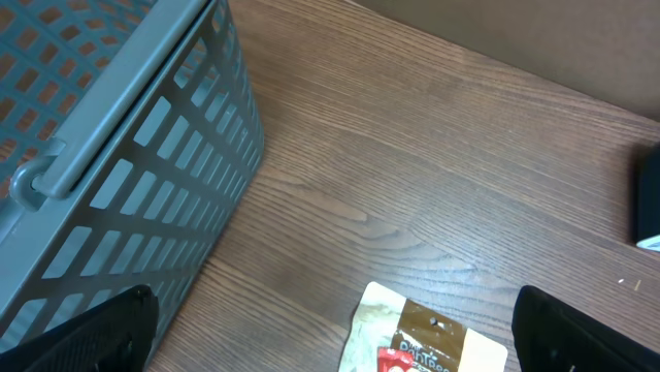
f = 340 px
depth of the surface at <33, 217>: 13 centimetres.
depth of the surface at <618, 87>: 38 centimetres.
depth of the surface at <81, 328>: 6 centimetres.
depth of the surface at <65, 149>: 13 centimetres.
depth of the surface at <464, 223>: 38 centimetres.
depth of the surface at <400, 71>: 43 centimetres.
